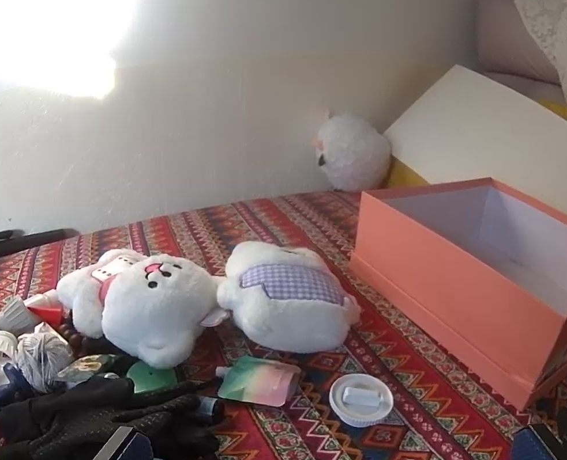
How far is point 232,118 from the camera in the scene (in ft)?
2.965

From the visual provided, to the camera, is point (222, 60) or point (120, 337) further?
point (222, 60)

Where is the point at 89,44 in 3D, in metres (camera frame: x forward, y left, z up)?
(0.689, 0.469, 0.463)

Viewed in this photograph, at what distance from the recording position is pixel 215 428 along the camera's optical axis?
34.3cm

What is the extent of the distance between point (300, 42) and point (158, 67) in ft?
1.216

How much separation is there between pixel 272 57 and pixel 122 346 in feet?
2.539

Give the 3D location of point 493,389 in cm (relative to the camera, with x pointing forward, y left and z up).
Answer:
(37.0, -26.7, -19.7)

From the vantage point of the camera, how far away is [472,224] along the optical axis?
27.73 inches

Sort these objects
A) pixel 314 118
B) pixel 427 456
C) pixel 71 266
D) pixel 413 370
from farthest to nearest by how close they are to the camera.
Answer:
1. pixel 314 118
2. pixel 71 266
3. pixel 413 370
4. pixel 427 456

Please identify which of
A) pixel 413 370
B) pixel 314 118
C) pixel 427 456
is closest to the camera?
pixel 427 456

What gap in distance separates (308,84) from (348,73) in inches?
5.04

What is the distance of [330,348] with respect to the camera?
447 millimetres

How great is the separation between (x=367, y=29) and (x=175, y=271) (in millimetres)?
886

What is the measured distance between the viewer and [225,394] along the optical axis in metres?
0.381

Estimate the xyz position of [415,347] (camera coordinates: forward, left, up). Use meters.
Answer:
(0.454, -0.181, -0.160)

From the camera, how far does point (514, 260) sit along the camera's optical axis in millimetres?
632

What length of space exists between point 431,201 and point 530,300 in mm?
348

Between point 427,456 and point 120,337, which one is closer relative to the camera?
point 427,456

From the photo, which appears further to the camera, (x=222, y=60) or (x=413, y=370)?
(x=222, y=60)

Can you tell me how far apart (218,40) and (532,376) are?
3.057 feet

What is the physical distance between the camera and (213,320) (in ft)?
1.474

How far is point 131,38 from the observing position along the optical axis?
0.726 m

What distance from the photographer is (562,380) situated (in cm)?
36.7
